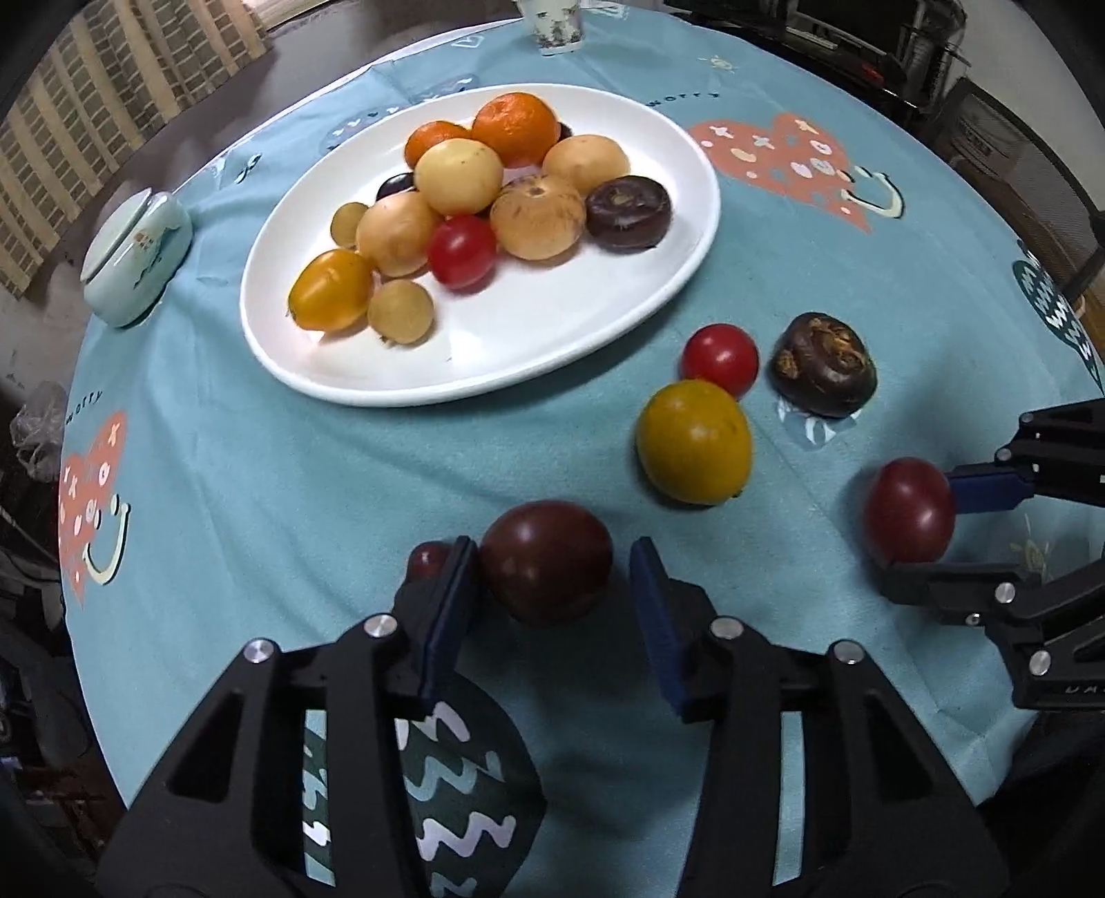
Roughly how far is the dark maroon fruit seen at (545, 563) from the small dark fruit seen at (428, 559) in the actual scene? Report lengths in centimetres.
4.1
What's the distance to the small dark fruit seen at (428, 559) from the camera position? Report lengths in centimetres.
12.5
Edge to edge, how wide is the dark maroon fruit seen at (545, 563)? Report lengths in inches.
1.4
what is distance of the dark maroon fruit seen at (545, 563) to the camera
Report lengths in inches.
4.2
